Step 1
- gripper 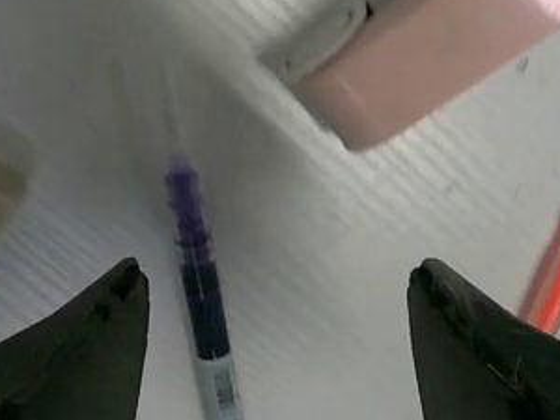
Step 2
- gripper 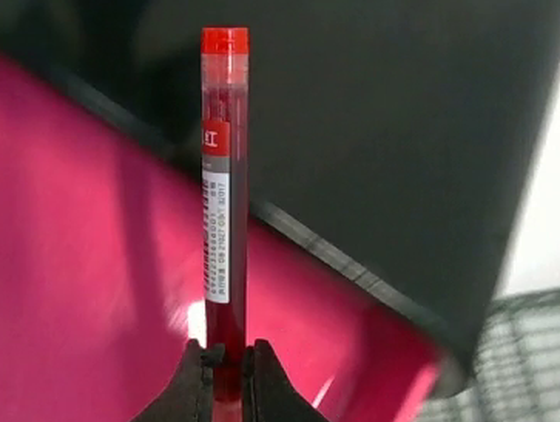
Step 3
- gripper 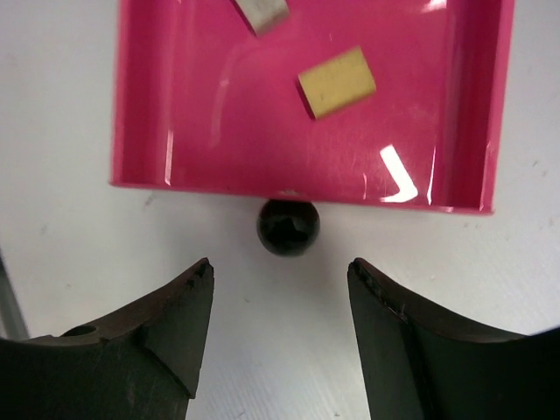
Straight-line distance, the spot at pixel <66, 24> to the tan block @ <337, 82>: 24.5 centimetres.
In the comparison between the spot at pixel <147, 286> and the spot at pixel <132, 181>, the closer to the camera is the spot at pixel <132, 181>.
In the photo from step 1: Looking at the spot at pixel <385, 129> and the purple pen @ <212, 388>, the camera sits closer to the spot at pixel <385, 129>.
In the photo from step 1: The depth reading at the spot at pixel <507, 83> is 19.4 centimetres.
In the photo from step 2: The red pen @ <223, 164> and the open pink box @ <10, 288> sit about 9.2 centimetres from each other.
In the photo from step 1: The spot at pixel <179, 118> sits 18.0 centimetres from the camera.
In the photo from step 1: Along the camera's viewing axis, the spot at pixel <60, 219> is 18.3 centimetres out.
